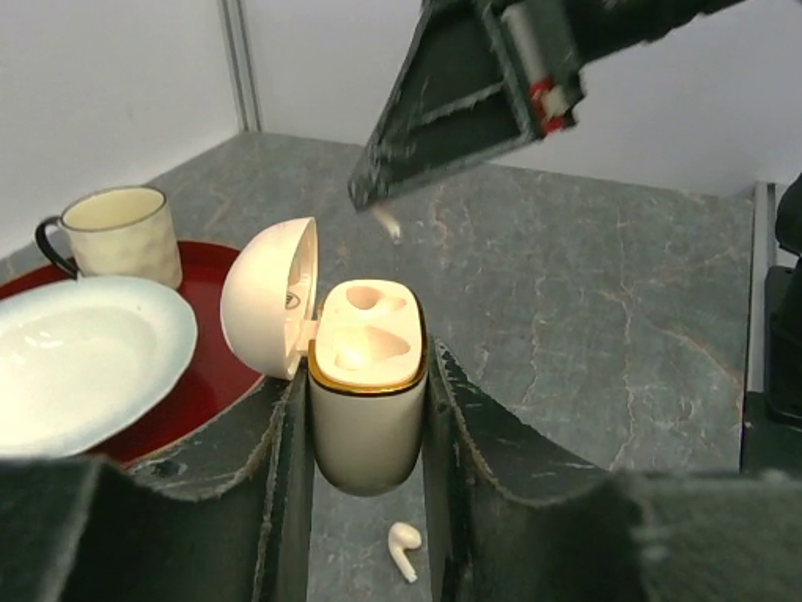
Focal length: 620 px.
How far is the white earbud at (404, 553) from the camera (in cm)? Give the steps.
True span ≈ 2.7 cm
Opposite edges: (404, 524), (404, 577)
Span in the image = 577 - 524 = 53 px
Distance = focal length * true span / span in the image = 620 * 2.7 / 53 = 31.6 cm
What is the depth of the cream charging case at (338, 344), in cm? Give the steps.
True span ≈ 5.1 cm
Opposite edges: (258, 235), (418, 451)
Span in the image = sqrt((418 - 258)^2 + (451 - 235)^2) = 269 px
Distance = focal length * true span / span in the image = 620 * 5.1 / 269 = 11.8 cm
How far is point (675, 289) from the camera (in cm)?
54.0
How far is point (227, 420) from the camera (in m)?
0.095
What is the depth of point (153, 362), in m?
0.446
